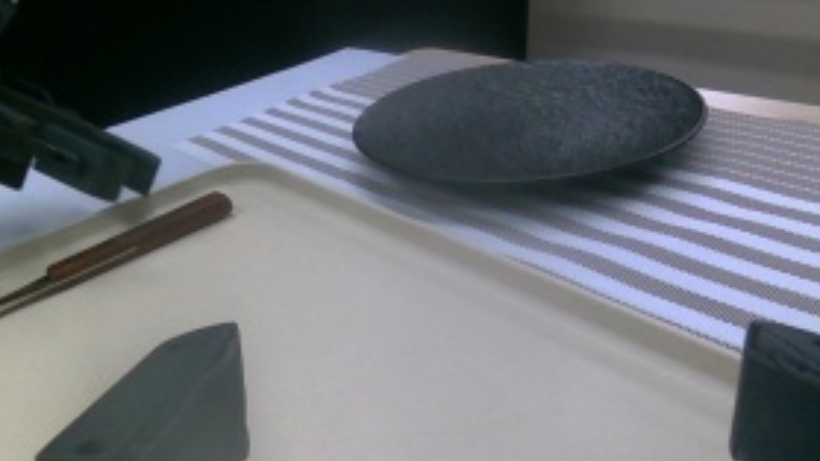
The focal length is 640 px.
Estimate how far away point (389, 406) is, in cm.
21.9
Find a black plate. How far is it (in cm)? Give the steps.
Position in the image: (512, 121)
Edge pixels: (357, 121), (700, 121)
Size in pixels = 700 - 357 = 343 px
True size ~ 20.2 cm
Depth = focal length * true size / size in pixels = 640 * 20.2 / 343 = 37.7 cm
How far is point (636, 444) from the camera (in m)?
0.19
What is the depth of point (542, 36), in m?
1.60
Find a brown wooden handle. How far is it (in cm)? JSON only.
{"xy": [201, 212], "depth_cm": 34.6}
